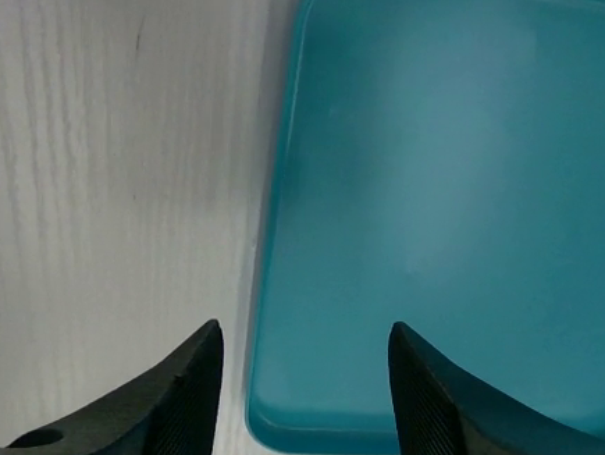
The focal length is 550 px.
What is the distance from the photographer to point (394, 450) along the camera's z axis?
23.3 centimetres

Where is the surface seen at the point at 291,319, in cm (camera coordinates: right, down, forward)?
(-0.4, 3.5, 20.4)

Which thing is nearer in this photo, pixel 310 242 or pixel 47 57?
pixel 47 57

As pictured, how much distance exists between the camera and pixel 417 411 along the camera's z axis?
0.375 ft

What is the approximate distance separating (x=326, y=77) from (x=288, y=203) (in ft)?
0.14

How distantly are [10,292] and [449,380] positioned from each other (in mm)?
155

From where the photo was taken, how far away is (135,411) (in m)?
0.09

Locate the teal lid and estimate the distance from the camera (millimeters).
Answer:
(497,184), 189 millimeters

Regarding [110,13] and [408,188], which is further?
[408,188]

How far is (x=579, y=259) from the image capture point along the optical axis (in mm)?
206

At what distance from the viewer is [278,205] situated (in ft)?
0.60

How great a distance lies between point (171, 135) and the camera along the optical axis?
172mm

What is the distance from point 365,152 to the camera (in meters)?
0.18

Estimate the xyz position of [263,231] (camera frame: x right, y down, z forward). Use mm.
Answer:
(-13, 2, 188)

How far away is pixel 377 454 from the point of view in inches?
9.16

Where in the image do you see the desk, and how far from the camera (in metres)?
[38, 142], 0.168 metres

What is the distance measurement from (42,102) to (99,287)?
0.208 ft

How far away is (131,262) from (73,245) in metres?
0.02

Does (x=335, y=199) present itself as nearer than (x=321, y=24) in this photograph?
No
